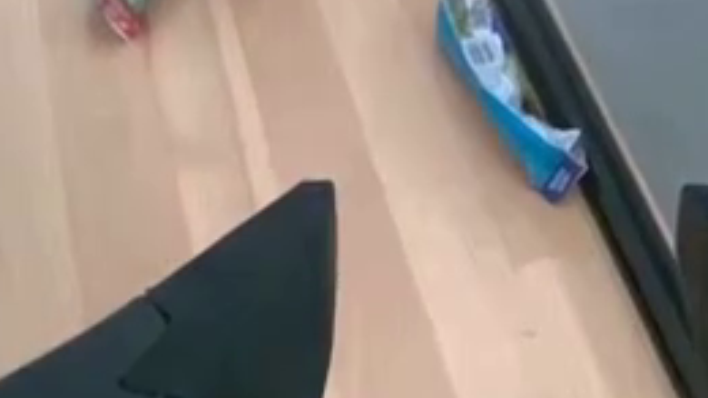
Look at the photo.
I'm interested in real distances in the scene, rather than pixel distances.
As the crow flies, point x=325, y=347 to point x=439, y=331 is 30.9 centimetres.
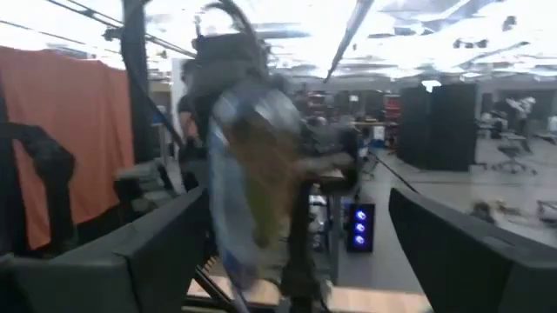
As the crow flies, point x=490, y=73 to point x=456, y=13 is 112.1 centimetres.
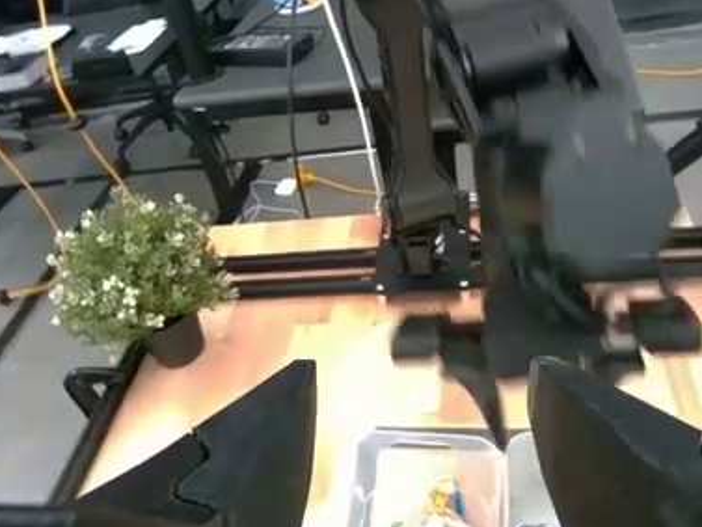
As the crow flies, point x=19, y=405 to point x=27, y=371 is 16.8 centimetres.
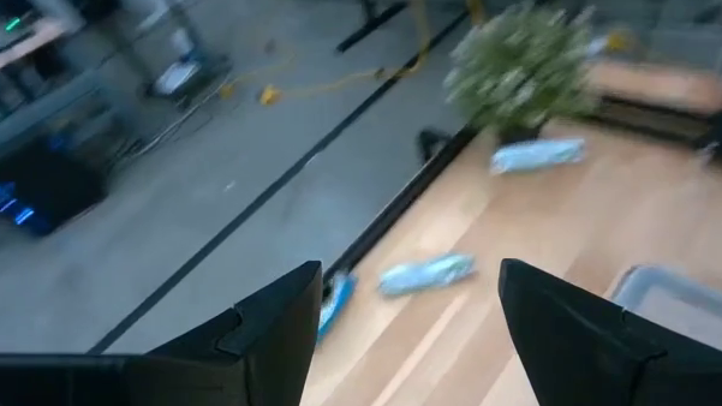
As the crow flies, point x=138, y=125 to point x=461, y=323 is 330.0 centimetres.
